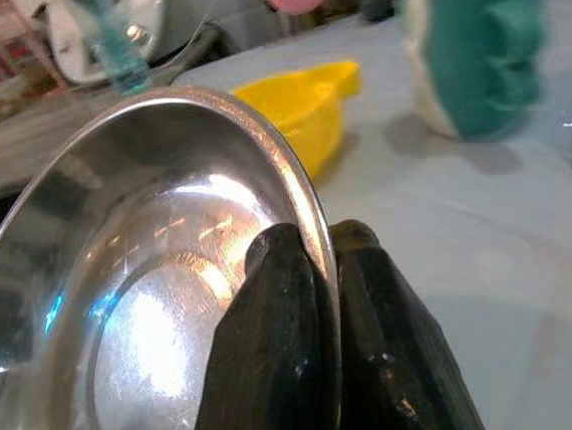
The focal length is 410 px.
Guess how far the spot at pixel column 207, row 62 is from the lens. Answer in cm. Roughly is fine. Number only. 81
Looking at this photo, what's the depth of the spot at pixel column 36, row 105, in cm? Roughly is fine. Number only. 98
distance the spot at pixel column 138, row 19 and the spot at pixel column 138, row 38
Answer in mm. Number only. 37
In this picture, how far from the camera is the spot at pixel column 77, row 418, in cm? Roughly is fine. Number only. 15
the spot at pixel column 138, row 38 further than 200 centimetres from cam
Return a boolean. false
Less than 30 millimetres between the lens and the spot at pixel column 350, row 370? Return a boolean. false
